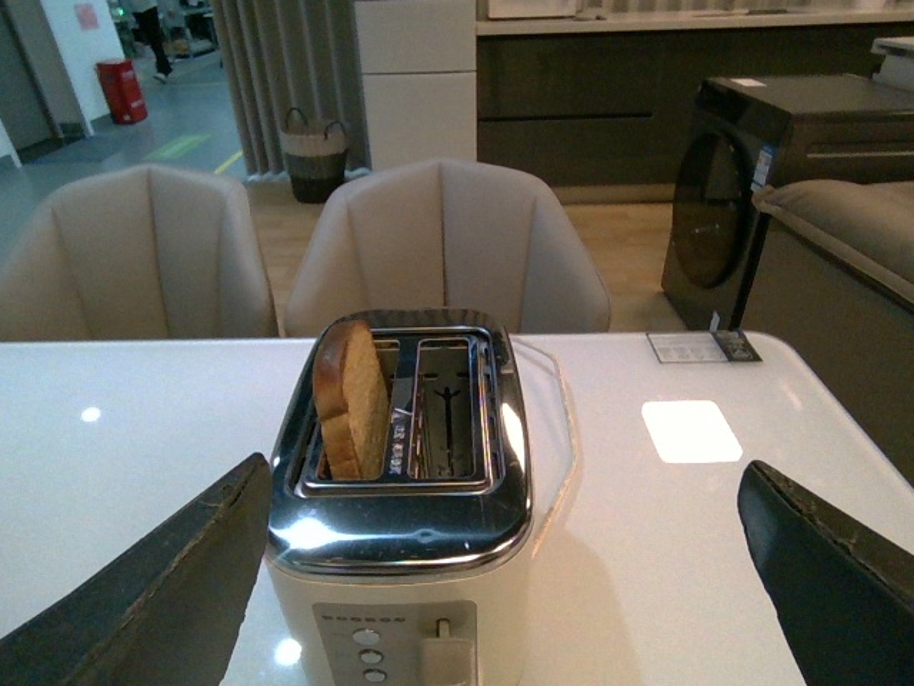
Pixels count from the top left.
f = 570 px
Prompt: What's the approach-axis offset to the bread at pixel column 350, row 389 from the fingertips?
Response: About 20.9 centimeters along the axis.

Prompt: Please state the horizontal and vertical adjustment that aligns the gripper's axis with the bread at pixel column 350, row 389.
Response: The gripper should go 7.3 centimeters left and 12.3 centimeters down.

